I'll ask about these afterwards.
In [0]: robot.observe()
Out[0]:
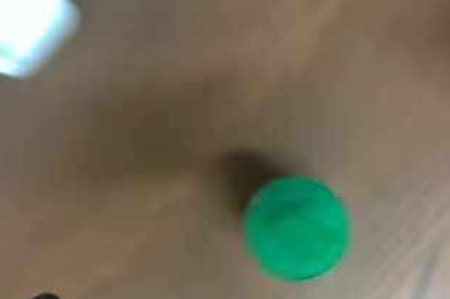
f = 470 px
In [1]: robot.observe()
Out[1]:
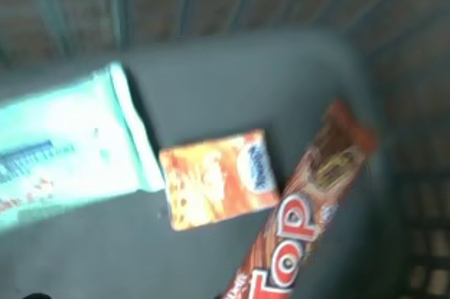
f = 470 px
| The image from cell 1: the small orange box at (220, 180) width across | 7.2 cm |
